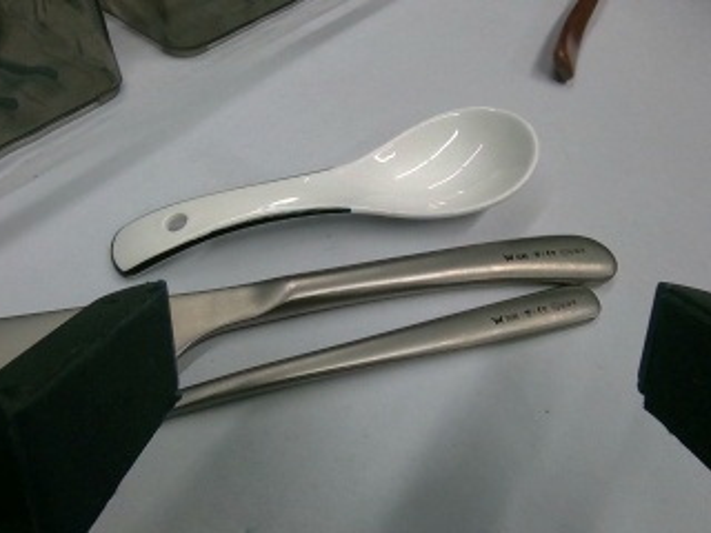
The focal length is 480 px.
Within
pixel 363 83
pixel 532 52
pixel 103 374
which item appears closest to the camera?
pixel 103 374

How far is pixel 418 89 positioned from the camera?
0.203 m

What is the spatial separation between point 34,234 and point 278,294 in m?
0.075

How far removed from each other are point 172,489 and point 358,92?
0.157 m

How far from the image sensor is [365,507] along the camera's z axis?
10.9 centimetres

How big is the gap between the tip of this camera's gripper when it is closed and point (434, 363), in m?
0.028

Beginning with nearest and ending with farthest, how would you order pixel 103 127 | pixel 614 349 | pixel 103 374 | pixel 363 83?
pixel 103 374, pixel 614 349, pixel 103 127, pixel 363 83

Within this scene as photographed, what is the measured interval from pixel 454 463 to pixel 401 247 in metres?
0.066

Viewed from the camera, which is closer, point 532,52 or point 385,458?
point 385,458

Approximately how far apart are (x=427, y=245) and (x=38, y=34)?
0.440 feet

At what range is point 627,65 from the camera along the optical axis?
236 millimetres

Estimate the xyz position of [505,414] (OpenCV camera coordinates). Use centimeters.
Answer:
(3.9, 3.9, 12.6)

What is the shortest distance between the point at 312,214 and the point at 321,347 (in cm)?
4.0

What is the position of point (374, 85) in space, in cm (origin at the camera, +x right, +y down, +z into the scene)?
(0.8, -7.6, 20.1)

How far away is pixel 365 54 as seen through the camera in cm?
21.3

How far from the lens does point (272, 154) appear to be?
0.560 ft

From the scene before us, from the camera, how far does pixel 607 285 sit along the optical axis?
0.154 m

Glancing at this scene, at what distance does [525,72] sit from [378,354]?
16.4cm

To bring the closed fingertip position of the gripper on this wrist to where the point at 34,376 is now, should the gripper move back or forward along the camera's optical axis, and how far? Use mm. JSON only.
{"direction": "back", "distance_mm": 55}

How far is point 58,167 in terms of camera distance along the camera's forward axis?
156 millimetres

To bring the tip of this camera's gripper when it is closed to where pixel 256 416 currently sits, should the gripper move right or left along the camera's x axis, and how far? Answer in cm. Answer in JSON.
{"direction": "left", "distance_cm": 3.6}

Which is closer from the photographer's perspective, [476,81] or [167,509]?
[167,509]

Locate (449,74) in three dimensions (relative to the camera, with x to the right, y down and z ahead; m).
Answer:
(0.042, -0.085, 0.212)

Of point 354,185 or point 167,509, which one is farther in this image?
point 354,185

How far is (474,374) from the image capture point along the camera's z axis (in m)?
0.131

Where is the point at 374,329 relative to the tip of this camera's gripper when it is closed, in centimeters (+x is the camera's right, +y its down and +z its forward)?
(-0.6, 1.0, 2.2)

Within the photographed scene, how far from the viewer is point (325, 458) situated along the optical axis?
0.375 ft
